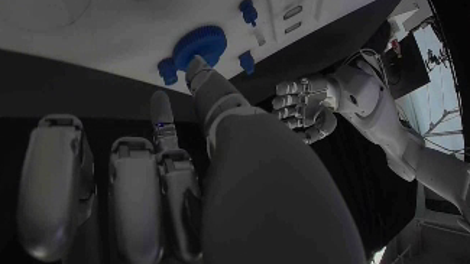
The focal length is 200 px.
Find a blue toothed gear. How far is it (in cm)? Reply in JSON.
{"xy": [206, 42], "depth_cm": 20.7}
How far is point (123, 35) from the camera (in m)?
0.16
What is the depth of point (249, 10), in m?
0.18
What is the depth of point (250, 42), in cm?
26.9
